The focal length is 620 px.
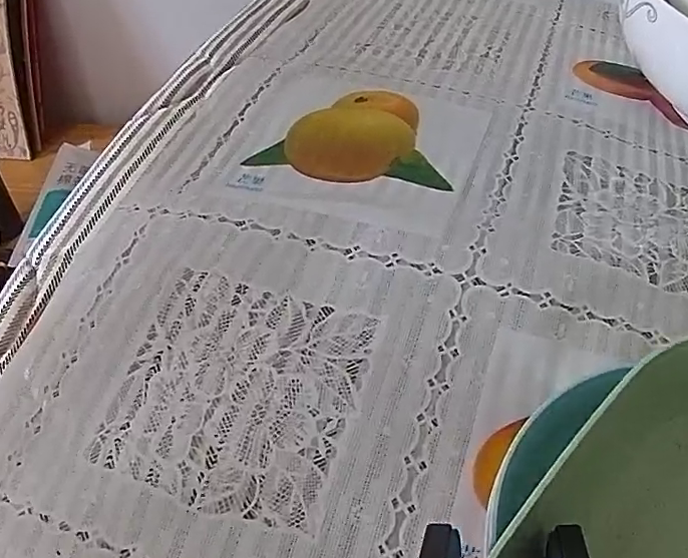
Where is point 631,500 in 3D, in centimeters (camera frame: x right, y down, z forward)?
(6.5, 5.0, 12.4)

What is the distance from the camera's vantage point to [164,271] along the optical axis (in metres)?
0.224

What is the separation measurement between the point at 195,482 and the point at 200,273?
0.079m

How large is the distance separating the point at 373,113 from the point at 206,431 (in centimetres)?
16.5

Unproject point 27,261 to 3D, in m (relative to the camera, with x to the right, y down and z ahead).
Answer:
(-0.135, -0.013, 0.238)

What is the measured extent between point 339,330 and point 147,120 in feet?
0.531

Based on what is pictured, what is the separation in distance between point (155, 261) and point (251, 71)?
13.2 cm

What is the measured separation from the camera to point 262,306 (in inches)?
8.30

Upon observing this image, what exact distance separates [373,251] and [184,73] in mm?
170

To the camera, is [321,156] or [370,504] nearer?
[370,504]

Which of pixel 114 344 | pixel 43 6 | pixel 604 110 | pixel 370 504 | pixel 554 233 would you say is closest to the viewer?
pixel 370 504

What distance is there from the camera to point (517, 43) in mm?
330

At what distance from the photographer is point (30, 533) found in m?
0.162

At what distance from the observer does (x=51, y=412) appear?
0.189 meters

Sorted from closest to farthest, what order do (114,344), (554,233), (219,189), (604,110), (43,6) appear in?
1. (114,344)
2. (554,233)
3. (219,189)
4. (604,110)
5. (43,6)

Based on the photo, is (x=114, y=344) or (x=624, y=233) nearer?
(x=114, y=344)

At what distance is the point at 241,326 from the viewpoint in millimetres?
206

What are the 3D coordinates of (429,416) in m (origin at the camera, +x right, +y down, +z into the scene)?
(0.025, 0.041, 0.181)

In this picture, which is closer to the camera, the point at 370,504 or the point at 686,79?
the point at 370,504

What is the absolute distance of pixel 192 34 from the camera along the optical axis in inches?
20.43

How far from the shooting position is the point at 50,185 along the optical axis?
1.534ft

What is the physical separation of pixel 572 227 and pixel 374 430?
11.6cm

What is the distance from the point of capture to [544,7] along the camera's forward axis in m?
0.367
